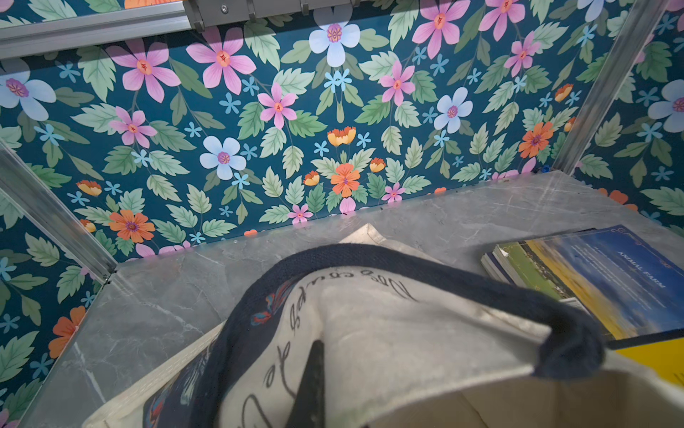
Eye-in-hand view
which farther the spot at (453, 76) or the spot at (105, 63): spot at (453, 76)
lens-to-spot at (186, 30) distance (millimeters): 361
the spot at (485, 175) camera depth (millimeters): 607
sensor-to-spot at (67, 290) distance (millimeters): 491
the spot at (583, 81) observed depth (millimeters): 507
